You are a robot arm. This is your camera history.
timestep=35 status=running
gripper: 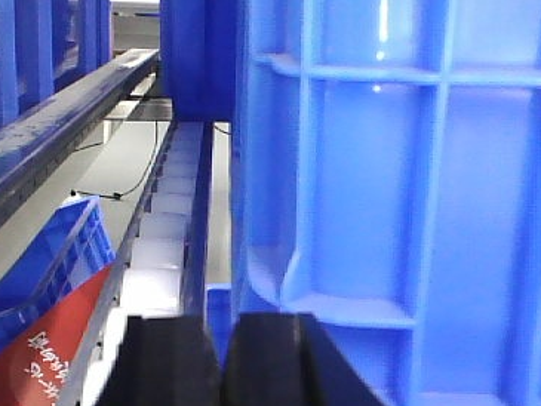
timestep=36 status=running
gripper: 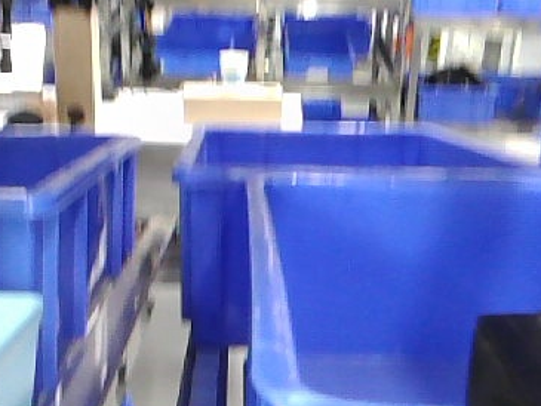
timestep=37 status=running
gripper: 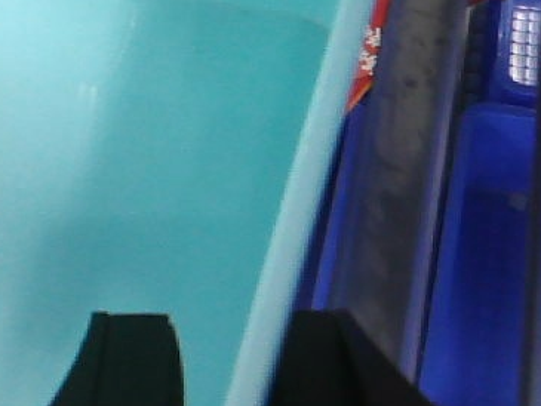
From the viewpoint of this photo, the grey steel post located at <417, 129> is 12.9 in away.
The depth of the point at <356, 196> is 11.7 in.
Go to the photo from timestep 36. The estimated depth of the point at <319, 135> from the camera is 41.1 in.
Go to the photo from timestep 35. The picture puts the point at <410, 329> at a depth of 7.7 in.
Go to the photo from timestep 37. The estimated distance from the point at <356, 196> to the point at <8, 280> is 5.7 in.
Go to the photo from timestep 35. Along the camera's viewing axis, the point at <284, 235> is 8.6 in out.
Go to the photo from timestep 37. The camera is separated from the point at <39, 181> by 8.0 in.
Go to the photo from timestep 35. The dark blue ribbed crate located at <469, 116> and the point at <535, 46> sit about 0.9 in from each other.
